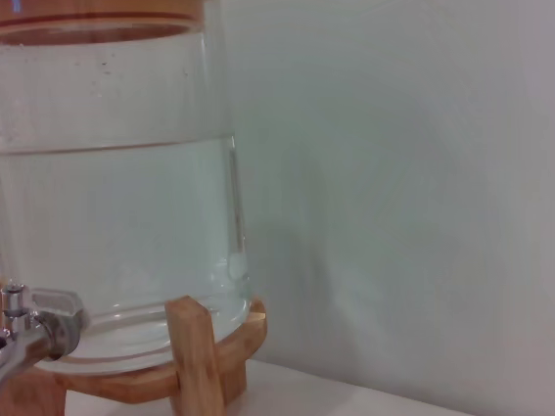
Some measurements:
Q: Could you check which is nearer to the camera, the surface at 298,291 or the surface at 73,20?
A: Pretty sure it's the surface at 73,20.
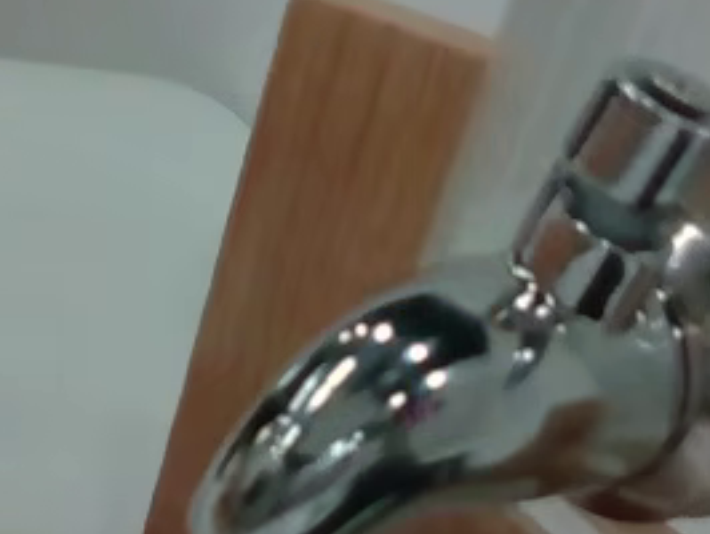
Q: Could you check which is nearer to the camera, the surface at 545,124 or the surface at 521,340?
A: Pretty sure it's the surface at 521,340.
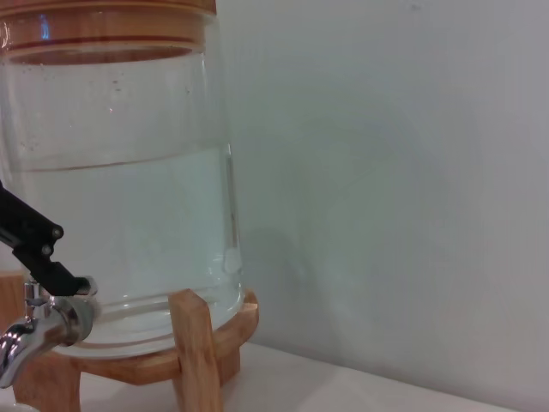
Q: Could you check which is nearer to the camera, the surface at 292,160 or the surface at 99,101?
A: Pretty sure it's the surface at 99,101.
